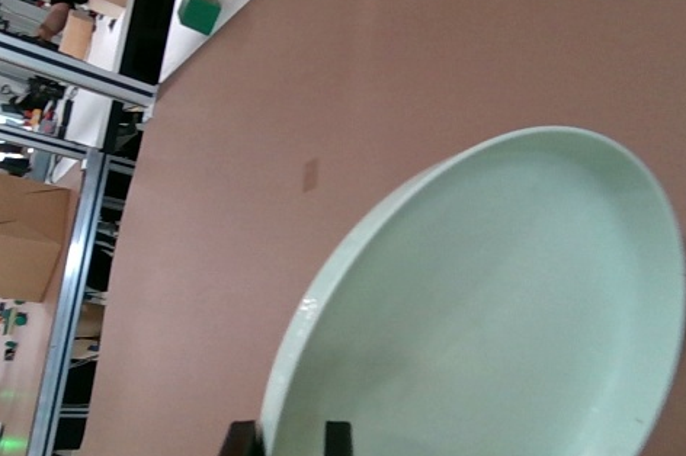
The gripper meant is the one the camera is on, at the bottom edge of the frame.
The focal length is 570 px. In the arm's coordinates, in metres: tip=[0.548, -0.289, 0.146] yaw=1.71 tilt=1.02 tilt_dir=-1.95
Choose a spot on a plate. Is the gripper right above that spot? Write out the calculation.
Plate: at (490, 327)
Spot straight below the gripper: (379, 450)
Gap right in the image ≈ 0.023 m
Gap up in the image ≈ 0.039 m
Image right, in the arm's axes = (cos(yaw), sin(yaw)) = (cos(1.71), sin(1.71)) = (-0.139, 0.990)
Image up, in the arm's axes = (-sin(yaw), cos(yaw)) = (-0.990, -0.139)
Move = gap right × image right + gap up × image up = 0.023 × (-0.139, 0.990) + 0.039 × (-0.990, -0.139) = (-0.042, 0.017) m
Target = tip + move = (0.548, -0.289) + (-0.042, 0.017) = (0.506, -0.272) m
Distance to move = √((-0.042)² + 0.017²) = 0.045 m
Lined up (within 0.02 m)? 0.045 ≥ 0.02, so no
